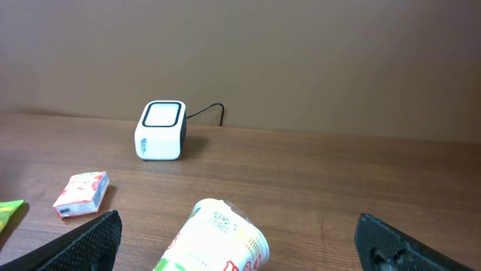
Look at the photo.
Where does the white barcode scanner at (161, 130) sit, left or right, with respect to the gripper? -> left
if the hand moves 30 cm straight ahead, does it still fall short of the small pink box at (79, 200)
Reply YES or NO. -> NO
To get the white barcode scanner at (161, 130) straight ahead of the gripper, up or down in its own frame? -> down
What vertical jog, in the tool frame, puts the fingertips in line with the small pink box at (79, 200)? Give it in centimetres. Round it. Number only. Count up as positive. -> -16
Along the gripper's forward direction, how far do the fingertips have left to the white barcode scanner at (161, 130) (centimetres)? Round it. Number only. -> 37
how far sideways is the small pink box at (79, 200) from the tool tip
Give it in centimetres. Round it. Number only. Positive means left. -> 23
